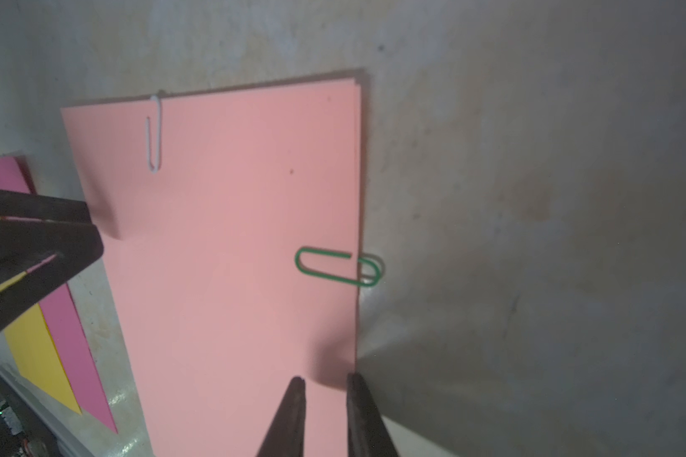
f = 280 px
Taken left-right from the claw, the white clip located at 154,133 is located 6.5 centimeters to the left.
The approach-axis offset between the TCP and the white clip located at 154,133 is 4.4 centimeters.
